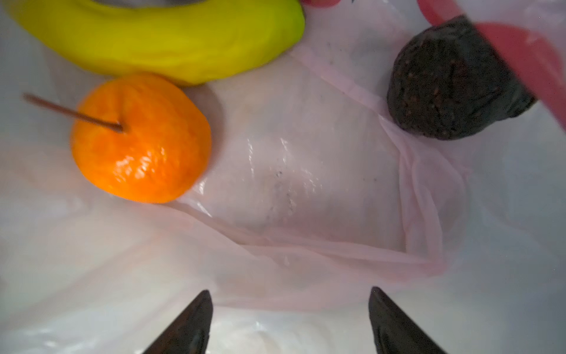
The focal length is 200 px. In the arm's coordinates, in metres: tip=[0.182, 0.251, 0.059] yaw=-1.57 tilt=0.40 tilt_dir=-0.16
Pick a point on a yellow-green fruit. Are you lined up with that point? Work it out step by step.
Yellow-green fruit: pixel (159, 36)
Going straight down, the gripper lands at: (280, 253)
Gap right in the image ≈ -0.063 m
Gap up in the image ≈ 0.117 m
Image right, in the arm's axes = (cos(yaw), sin(yaw)) = (cos(-1.57), sin(-1.57)) = (0.001, -1.000)
Image up, in the arm's axes = (-sin(yaw), cos(yaw)) = (1.000, 0.001)
Move = gap right × image right + gap up × image up = -0.063 × (0.001, -1.000) + 0.117 × (1.000, 0.001) = (0.117, 0.063) m
Goal = tip + move = (0.182, 0.251) + (0.117, 0.063) = (0.299, 0.314) m
Distance to move = √(0.117² + 0.063²) = 0.133 m
Lined up (within 0.02 m)? 0.133 ≥ 0.02, so no
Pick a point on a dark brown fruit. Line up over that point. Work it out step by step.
Dark brown fruit: pixel (453, 82)
Going straight down, the gripper lands at: (280, 253)
Gap right in the image ≈ 0.079 m
Gap up in the image ≈ 0.095 m
Image right, in the arm's axes = (cos(yaw), sin(yaw)) = (cos(-1.57), sin(-1.57)) = (0.001, -1.000)
Image up, in the arm's axes = (-sin(yaw), cos(yaw)) = (1.000, 0.001)
Move = gap right × image right + gap up × image up = 0.079 × (0.001, -1.000) + 0.095 × (1.000, 0.001) = (0.095, -0.079) m
Goal = tip + move = (0.182, 0.251) + (0.095, -0.079) = (0.277, 0.172) m
Distance to move = √(0.095² + (-0.079)²) = 0.124 m
Already lined up (within 0.02 m)? 0.124 ≥ 0.02, so no
